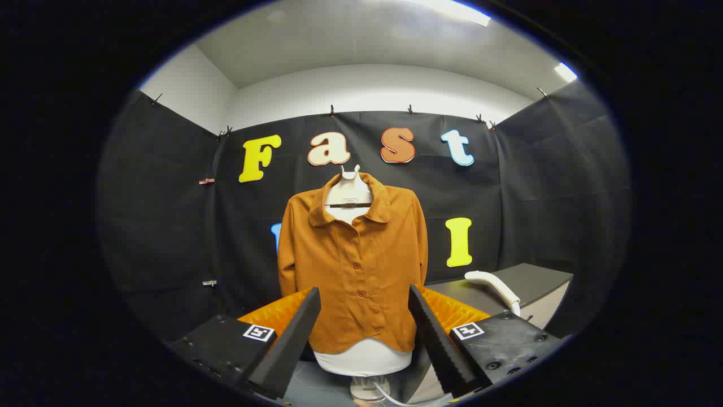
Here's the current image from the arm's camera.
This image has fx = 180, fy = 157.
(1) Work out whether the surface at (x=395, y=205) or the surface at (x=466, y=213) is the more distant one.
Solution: The surface at (x=466, y=213).
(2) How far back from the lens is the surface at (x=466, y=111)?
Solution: 41.0 inches.
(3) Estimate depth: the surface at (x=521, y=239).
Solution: 32.6 inches.
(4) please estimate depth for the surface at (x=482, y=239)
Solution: 36.7 inches.
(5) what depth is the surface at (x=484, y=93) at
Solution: 42.5 inches.
